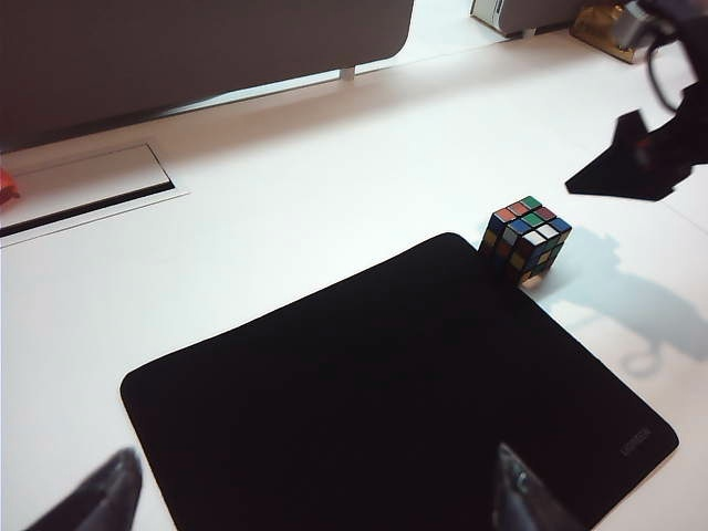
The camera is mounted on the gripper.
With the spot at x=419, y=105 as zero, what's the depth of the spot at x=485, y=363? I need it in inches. -11.9
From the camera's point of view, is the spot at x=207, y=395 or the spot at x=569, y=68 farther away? spot at x=569, y=68
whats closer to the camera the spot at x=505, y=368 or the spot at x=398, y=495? spot at x=398, y=495
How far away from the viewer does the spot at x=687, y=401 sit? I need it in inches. 17.6
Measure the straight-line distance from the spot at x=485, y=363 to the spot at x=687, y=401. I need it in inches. 7.2
